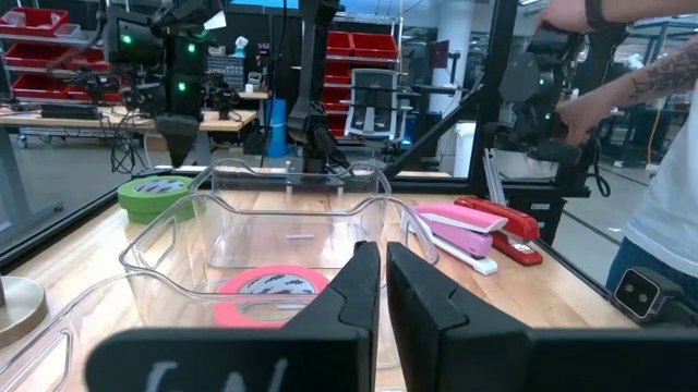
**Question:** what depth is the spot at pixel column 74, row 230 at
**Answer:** 53.5 cm or so.

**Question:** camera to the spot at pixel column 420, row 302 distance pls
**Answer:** Depth: 6.9 cm.

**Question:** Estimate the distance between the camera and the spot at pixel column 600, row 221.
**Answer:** The spot at pixel column 600, row 221 sits about 291.8 cm away.

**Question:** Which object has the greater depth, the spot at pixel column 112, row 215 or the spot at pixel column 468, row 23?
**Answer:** The spot at pixel column 468, row 23 sits farther back.

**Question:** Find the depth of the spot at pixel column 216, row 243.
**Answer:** The camera is 47.1 cm from the spot at pixel column 216, row 243.

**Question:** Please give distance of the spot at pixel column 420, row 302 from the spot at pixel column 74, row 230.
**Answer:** Just about 64.0 cm.

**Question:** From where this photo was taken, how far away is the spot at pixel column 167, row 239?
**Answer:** It's 37.3 cm away.

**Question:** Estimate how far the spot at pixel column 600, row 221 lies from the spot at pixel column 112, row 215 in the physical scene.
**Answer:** Looks like 340.1 cm.

